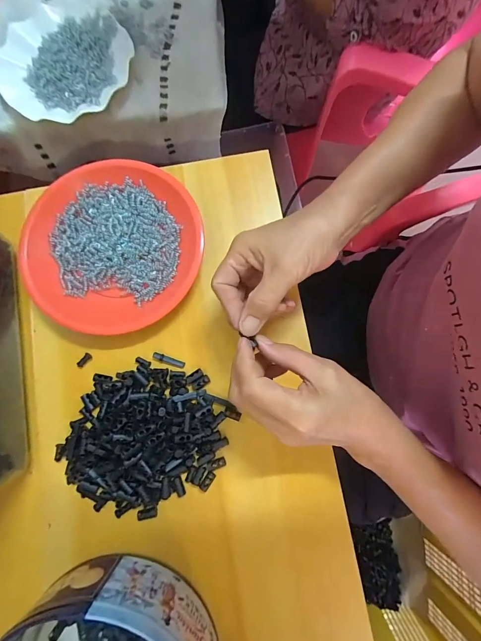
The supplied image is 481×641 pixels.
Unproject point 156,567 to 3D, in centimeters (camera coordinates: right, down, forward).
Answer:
(-8.0, 23.4, 29.8)

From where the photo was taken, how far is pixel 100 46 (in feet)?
1.429

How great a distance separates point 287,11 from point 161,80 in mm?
279

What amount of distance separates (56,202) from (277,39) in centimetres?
47.1

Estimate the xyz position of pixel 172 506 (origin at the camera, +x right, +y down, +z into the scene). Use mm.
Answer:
(-67, 184, 311)

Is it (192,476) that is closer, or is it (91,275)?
(192,476)

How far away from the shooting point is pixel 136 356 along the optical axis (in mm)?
341

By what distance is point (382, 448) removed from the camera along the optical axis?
0.244 metres

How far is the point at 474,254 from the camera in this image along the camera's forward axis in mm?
204

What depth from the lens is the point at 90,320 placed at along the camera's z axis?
1.093 ft

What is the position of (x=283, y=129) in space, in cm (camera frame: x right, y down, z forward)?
(8.1, -36.2, 59.4)

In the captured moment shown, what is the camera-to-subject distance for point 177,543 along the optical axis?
12.22 inches

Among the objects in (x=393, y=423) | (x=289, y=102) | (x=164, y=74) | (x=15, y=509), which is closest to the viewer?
(x=393, y=423)

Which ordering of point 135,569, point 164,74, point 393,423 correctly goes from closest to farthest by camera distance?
point 393,423
point 135,569
point 164,74

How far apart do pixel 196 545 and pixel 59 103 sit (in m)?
0.566

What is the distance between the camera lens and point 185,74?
1.457 feet

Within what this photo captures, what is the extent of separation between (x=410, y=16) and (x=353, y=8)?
0.257 feet

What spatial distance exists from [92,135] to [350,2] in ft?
1.287

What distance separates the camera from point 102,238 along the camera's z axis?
352 millimetres

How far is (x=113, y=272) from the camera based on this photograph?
351 millimetres

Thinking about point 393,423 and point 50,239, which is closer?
point 393,423

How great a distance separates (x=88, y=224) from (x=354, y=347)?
0.425 m
